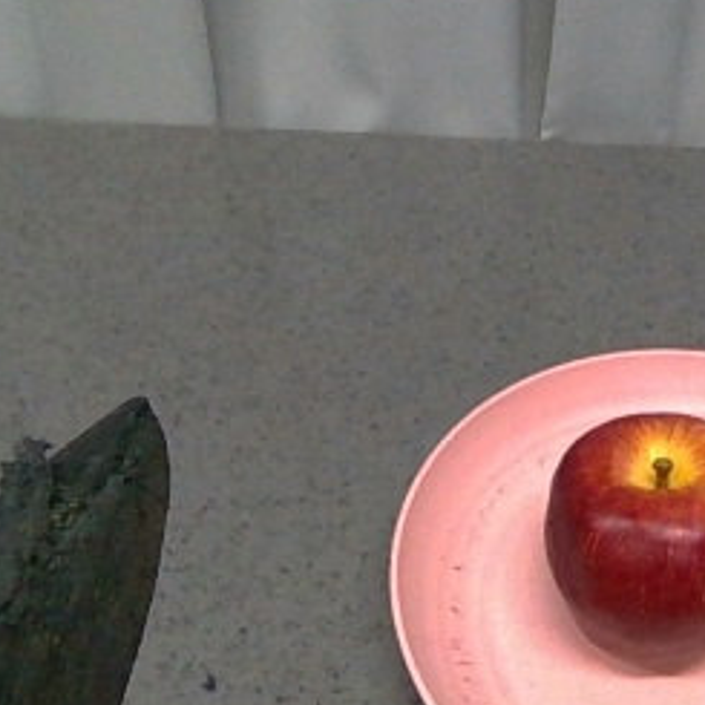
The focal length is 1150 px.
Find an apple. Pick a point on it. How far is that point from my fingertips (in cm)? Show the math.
Where the fingertips would meet: at (644, 435), depth ≈ 10.2 cm
Apple: at (660, 525), depth ≈ 36.5 cm
Ahead = object depth - fingertip depth = 36.5 - 10.2 = 26.3 cm
Right of the fingertips ≈ 3.2 cm
Down from the fingertips ≈ 7.6 cm
Distance = √(ahead² + right² + down²) = √(26.3² + 3.2² + 7.6²) = 27.6 cm
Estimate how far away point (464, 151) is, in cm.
70.5
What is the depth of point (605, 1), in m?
0.66
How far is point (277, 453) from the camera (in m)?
0.48
